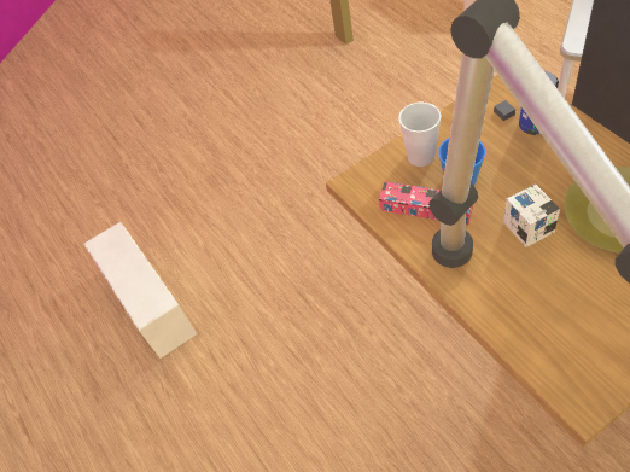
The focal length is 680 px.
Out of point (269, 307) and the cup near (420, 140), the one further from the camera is point (269, 307).
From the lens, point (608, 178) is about 0.76 m away.
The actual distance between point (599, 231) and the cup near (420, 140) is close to 0.38 m.
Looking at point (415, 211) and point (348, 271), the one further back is point (348, 271).
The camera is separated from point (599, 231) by 1.24 m.
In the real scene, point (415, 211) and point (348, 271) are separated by 1.02 m, point to point.
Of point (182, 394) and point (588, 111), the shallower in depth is point (588, 111).
